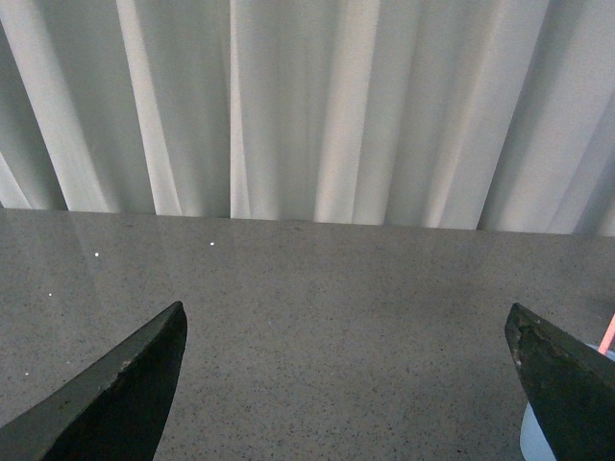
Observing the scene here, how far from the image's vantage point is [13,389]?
37.6cm

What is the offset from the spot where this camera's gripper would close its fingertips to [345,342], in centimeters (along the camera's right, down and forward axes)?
(3.5, 10.1, 33.9)

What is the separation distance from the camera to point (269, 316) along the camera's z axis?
47.4 centimetres

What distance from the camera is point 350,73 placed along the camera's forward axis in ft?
1.740

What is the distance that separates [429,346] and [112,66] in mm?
584

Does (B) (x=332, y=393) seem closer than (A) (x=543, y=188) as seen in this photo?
Yes

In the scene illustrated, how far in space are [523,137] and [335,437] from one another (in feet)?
1.697

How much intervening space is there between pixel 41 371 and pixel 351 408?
0.320 m

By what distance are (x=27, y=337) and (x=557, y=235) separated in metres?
0.802

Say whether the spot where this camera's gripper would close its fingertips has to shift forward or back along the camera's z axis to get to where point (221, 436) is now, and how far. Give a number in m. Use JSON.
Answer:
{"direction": "forward", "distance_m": 0.238}

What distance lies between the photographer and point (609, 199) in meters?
0.638

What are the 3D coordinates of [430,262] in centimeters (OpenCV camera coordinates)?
(18.9, 4.1, 58.3)

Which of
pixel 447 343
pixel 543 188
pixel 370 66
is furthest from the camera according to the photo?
pixel 543 188

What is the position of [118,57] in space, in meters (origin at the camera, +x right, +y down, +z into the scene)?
(-0.274, -0.260, 0.552)

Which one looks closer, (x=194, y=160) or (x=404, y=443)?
(x=404, y=443)

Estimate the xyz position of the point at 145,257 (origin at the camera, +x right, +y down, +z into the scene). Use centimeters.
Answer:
(-24.3, 3.3, 57.6)

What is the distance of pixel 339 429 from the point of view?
0.349 m

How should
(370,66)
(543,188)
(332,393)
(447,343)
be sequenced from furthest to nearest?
(543,188) > (370,66) > (447,343) > (332,393)

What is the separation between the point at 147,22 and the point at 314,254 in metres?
0.390

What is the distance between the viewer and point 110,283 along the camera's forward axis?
52.0cm

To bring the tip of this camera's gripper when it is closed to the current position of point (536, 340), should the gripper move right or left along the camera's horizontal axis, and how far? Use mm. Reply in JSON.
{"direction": "right", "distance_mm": 44}

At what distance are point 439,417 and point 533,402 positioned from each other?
31.3 centimetres

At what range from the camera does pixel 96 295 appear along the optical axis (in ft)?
1.639

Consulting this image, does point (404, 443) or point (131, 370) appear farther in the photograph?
point (404, 443)

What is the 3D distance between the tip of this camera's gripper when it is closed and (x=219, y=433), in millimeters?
300

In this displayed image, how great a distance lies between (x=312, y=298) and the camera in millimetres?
505

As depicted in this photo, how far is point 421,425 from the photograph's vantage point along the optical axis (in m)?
0.354
